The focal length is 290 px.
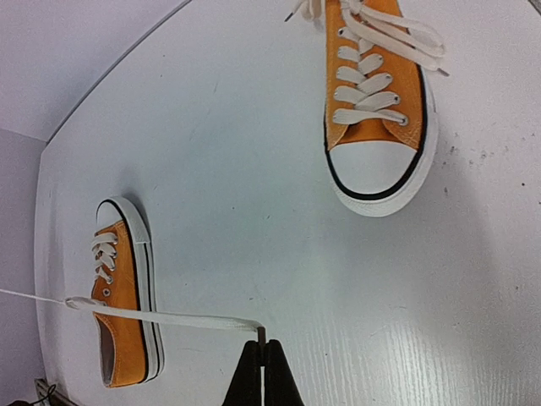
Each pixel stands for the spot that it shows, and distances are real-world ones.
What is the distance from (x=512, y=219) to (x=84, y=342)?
63.0 cm

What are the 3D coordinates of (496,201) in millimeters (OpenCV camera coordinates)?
(171, -1, 167)

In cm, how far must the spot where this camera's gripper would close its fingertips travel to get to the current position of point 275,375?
2.4

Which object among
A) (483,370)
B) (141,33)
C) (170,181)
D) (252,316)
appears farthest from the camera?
(141,33)

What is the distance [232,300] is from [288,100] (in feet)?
0.669

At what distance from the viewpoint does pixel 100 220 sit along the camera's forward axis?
1.150 feet

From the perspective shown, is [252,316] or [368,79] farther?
[252,316]

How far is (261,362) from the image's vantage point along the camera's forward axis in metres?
0.080

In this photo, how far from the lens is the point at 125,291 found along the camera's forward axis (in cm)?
30.9

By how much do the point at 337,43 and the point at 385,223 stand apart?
14.2cm

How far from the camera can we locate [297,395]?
63mm

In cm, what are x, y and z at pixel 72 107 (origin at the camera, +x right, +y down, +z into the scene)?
(-54.5, -27.1, 67.4)

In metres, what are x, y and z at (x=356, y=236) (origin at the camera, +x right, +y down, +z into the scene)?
(0.073, 0.026, 0.222)

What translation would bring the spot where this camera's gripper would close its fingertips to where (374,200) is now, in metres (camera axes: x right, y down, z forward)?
(0.069, -0.053, 0.086)

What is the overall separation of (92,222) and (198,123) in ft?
0.918

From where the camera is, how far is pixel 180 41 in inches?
15.72

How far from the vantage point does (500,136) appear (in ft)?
0.556

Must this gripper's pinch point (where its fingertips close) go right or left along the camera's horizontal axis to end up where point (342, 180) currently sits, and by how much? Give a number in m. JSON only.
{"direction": "right", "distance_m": 0.051}

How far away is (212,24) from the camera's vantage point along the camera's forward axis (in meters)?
0.365

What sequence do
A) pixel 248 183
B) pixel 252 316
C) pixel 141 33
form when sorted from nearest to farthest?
pixel 252 316, pixel 248 183, pixel 141 33

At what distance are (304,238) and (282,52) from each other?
201 mm

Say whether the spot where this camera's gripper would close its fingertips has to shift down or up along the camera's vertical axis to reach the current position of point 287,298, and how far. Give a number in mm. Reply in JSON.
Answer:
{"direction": "down", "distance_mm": 31}

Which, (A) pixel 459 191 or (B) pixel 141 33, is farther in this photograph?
(B) pixel 141 33

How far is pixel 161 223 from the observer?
344mm

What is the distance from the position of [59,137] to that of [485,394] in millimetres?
943

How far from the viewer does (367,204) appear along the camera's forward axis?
183mm
